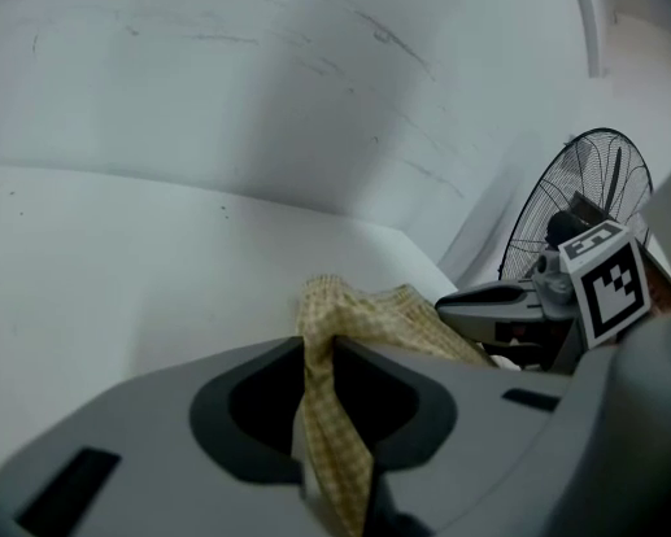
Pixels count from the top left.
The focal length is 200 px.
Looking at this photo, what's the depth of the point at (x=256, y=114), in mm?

approx. 175 millimetres

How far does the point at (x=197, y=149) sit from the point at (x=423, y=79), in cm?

approx. 33.9 centimetres

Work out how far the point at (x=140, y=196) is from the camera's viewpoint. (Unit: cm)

approx. 14.7 centimetres

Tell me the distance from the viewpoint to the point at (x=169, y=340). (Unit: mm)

approx. 95 millimetres

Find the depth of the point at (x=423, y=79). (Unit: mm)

approx. 208 millimetres

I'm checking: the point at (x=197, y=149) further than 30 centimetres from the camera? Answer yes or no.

no

